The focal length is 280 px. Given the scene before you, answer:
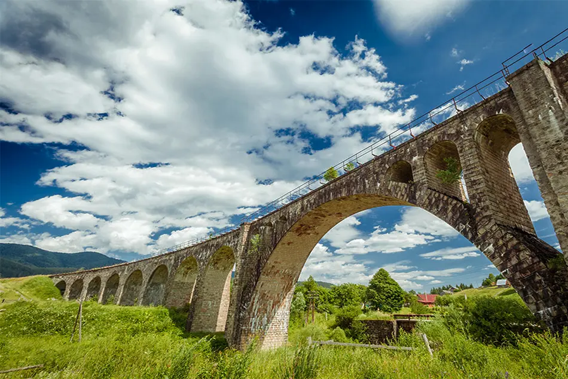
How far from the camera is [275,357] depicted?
10.8 metres

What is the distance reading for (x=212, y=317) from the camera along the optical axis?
2400 cm

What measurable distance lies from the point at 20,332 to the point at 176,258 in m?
12.4

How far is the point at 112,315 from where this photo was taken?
2159 cm

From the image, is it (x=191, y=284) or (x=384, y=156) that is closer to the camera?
(x=384, y=156)

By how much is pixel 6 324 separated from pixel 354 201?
23.8 metres

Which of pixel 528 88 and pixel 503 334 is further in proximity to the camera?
pixel 503 334

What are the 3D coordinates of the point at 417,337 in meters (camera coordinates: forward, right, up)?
(14.48, 6.92, -7.66)

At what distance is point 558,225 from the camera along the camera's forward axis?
7.45 metres

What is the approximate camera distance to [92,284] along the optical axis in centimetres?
4034

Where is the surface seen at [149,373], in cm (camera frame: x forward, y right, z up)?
(651, -313, -430)

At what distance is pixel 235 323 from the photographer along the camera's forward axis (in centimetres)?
1892

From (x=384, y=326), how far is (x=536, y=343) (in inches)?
553

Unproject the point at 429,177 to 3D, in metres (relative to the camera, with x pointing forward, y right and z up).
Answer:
(11.23, 5.85, 0.47)

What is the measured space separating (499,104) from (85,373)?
15.6 m

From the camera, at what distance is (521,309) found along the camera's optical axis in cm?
1141

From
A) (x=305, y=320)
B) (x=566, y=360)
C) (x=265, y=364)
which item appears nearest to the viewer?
(x=566, y=360)

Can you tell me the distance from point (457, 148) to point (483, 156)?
100cm

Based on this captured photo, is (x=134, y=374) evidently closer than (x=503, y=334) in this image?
Yes

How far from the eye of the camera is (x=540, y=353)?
677 centimetres

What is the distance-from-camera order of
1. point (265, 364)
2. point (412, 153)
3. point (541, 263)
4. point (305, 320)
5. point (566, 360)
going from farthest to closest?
point (305, 320) > point (412, 153) > point (265, 364) > point (541, 263) > point (566, 360)

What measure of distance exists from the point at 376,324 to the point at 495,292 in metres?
39.5

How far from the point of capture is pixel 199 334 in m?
22.3
